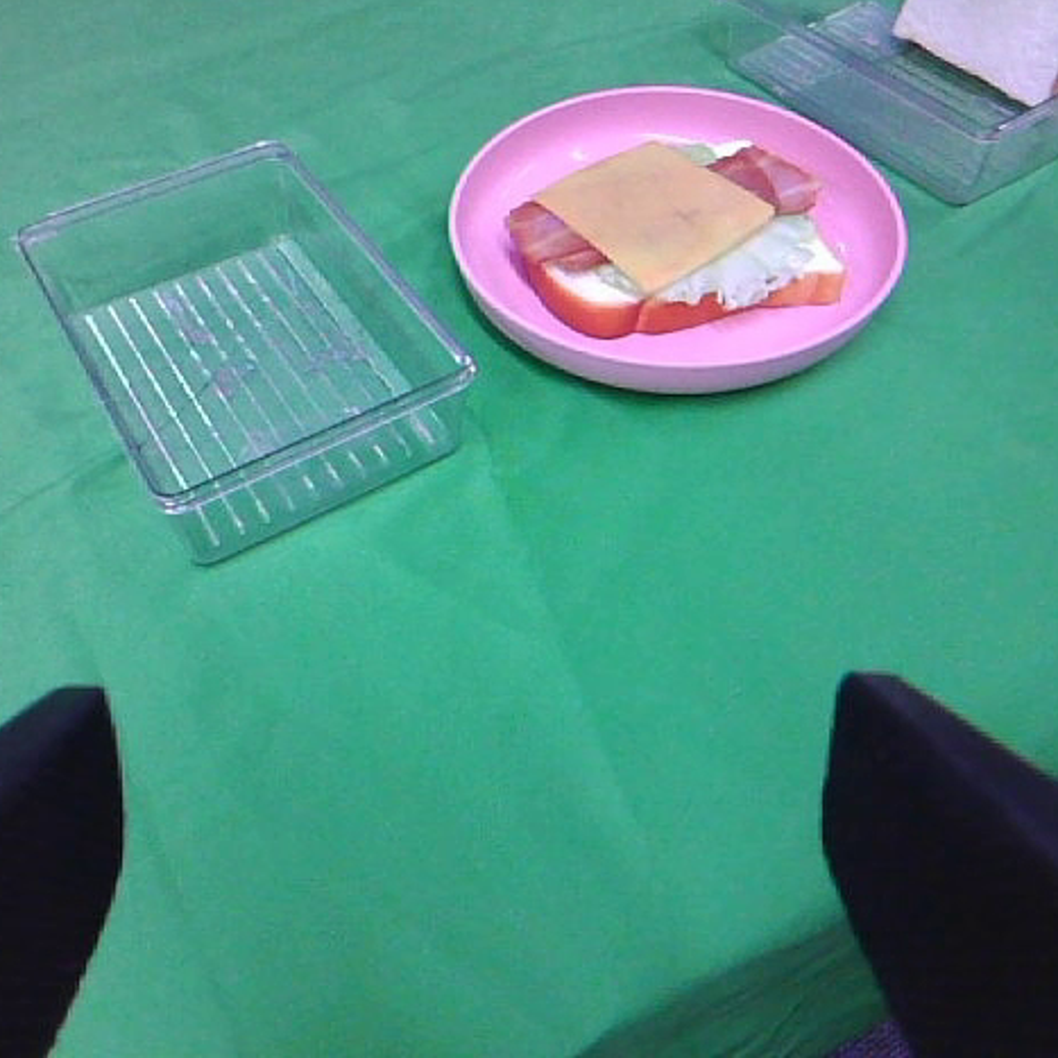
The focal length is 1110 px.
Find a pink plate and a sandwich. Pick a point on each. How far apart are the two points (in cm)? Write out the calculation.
Pink plate: pixel (757, 345), depth ≈ 50.3 cm
Sandwich: pixel (662, 236), depth ≈ 51.2 cm
Offset in the image plane ≈ 6.5 cm
Depth offset = 51.2 − 50.3 = 0.9 cm
Distance = √(offset in the image plane² + depth offset²) = √(6.5² + 0.9²) = 6.6 cm
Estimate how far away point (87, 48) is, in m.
0.70
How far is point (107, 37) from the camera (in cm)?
71.1
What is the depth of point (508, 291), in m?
0.53
